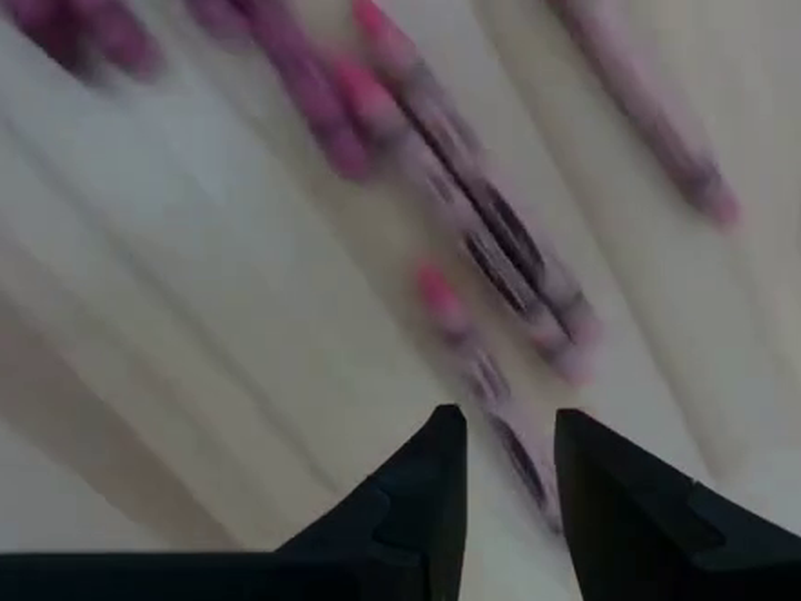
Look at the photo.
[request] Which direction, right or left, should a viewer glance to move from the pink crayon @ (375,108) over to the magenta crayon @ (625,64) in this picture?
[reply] Right
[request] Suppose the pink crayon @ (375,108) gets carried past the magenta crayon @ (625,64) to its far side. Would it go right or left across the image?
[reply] Right
